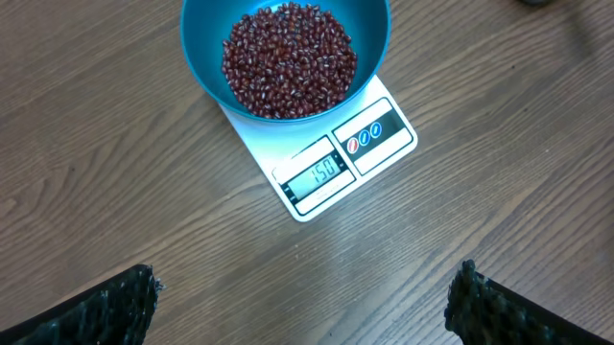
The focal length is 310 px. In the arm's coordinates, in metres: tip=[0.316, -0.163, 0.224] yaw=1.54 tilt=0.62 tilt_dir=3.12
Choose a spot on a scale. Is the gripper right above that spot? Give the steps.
Scale: at (385, 134)
Where the gripper would land: (309, 242)
Offset right in the image: about 0.077 m
Offset up in the image: about 0.109 m
Image right, in the arm's axes = (cos(yaw), sin(yaw)) = (cos(1.54), sin(1.54)) = (0.031, 1.000)
Image up, in the arm's axes = (-sin(yaw), cos(yaw)) = (-1.000, 0.031)
Move = offset right * image right + offset up * image up = 0.077 * (0.031, 1.000) + 0.109 * (-1.000, 0.031) = (-0.107, 0.080) m
New position = tip + move = (0.316, -0.163) + (-0.107, 0.080) = (0.209, -0.083) m
Length of the move = sqrt((-0.107)^2 + 0.080^2) = 0.134 m
Lined up (within 0.02 m)? 0.134 >= 0.02, so no
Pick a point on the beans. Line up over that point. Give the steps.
Beans: at (287, 58)
Where the gripper would land: (309, 242)
Offset right in the image: about -0.021 m
Offset up in the image: about 0.170 m
Image right, in the arm's axes = (cos(yaw), sin(yaw)) = (cos(1.54), sin(1.54)) = (0.031, 1.000)
Image up, in the arm's axes = (-sin(yaw), cos(yaw)) = (-1.000, 0.031)
Move = offset right * image right + offset up * image up = -0.021 * (0.031, 1.000) + 0.170 * (-1.000, 0.031) = (-0.171, -0.016) m
New position = tip + move = (0.316, -0.163) + (-0.171, -0.016) = (0.145, -0.179) m
Length of the move = sqrt((-0.171)^2 + (-0.016)^2) = 0.172 m
Lined up already (within 0.02 m)? 0.172 >= 0.02, so no
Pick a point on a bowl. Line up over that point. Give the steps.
Bowl: at (207, 81)
Where the gripper would land: (309, 242)
Offset right in the image: about -0.085 m
Offset up in the image: about 0.134 m
Image right, in the arm's axes = (cos(yaw), sin(yaw)) = (cos(1.54), sin(1.54)) = (0.031, 1.000)
Image up, in the arm's axes = (-sin(yaw), cos(yaw)) = (-1.000, 0.031)
Move = offset right * image right + offset up * image up = -0.085 * (0.031, 1.000) + 0.134 * (-1.000, 0.031) = (-0.137, -0.081) m
New position = tip + move = (0.316, -0.163) + (-0.137, -0.081) = (0.179, -0.244) m
Length of the move = sqrt((-0.137)^2 + (-0.081)^2) = 0.159 m
Lined up already (within 0.02 m)? 0.159 >= 0.02, so no
